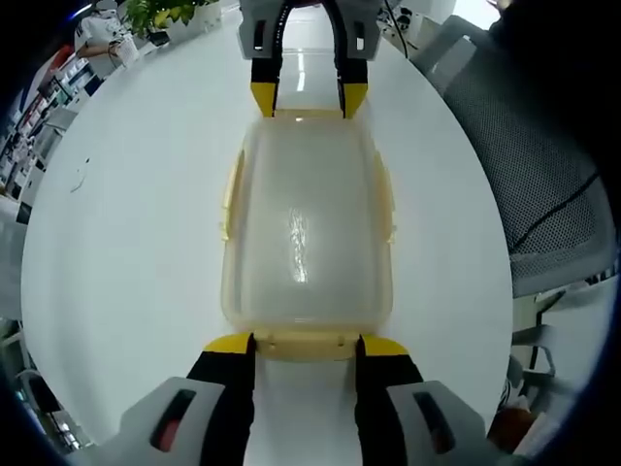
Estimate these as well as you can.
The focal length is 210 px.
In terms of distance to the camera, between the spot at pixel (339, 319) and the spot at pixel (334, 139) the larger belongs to the spot at pixel (334, 139).
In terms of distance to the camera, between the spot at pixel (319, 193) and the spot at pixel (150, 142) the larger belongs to the spot at pixel (150, 142).
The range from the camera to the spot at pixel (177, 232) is 14.2cm.
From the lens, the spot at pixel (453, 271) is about 13.4cm away.
